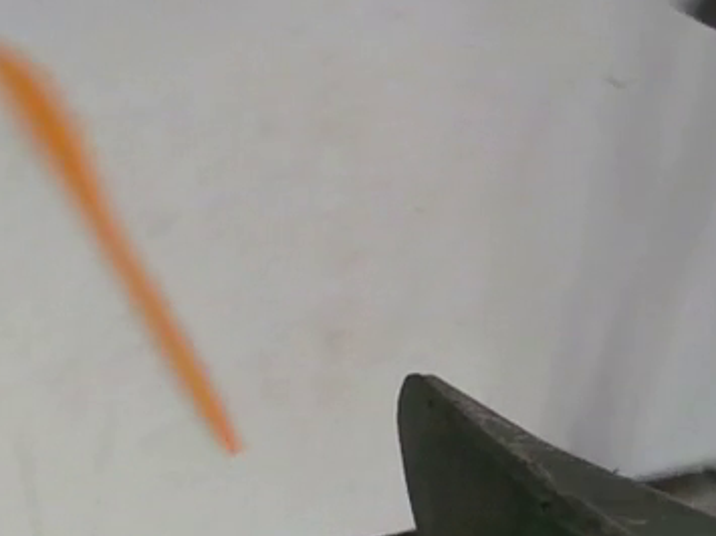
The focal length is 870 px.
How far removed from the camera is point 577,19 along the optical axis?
0.466 metres

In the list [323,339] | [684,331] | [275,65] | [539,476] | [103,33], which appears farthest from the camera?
[684,331]

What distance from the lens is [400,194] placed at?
1.297 ft

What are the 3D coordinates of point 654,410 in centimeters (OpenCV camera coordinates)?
(20.4, 10.2, 66.6)

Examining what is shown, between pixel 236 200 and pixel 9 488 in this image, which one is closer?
pixel 9 488

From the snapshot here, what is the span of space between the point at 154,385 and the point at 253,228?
0.071 metres

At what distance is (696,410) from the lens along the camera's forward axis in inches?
28.52

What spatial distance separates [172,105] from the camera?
29.2 centimetres

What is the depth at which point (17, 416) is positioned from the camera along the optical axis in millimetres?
273

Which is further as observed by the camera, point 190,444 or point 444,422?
point 190,444

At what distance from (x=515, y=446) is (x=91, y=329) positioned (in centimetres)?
20.6

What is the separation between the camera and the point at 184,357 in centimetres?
32.3

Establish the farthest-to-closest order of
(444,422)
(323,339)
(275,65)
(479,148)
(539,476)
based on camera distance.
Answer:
(479,148) → (323,339) → (275,65) → (444,422) → (539,476)

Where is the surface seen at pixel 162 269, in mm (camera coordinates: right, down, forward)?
(-71, 0, 305)

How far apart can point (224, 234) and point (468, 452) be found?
217 millimetres

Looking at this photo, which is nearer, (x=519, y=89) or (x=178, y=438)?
(x=178, y=438)

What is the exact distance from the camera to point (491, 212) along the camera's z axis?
0.452 m

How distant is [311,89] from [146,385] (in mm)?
130

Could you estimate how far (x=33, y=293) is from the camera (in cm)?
26.7

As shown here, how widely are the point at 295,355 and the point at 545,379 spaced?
0.714 ft

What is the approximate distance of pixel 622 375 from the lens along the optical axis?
0.614 meters

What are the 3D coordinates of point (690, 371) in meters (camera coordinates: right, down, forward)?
(0.238, 0.077, 0.696)

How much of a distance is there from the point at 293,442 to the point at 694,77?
0.355 meters
